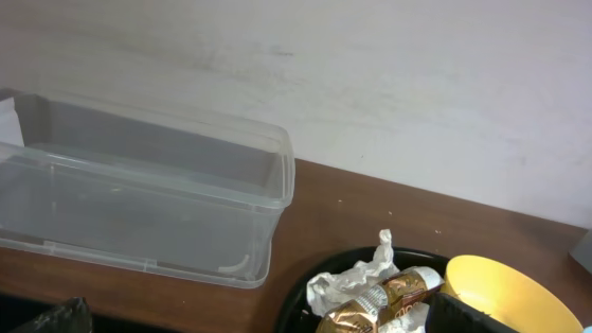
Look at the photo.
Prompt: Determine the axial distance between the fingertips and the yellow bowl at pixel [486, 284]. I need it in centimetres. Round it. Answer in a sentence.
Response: Along the tool axis, the yellow bowl at pixel [486, 284] sits beyond the tool tip by 22 centimetres.

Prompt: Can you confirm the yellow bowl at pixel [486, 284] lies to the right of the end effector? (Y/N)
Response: Y

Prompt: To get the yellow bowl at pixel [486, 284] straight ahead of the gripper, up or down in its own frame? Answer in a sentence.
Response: In the gripper's frame, the vertical direction toward the yellow bowl at pixel [486, 284] is down.

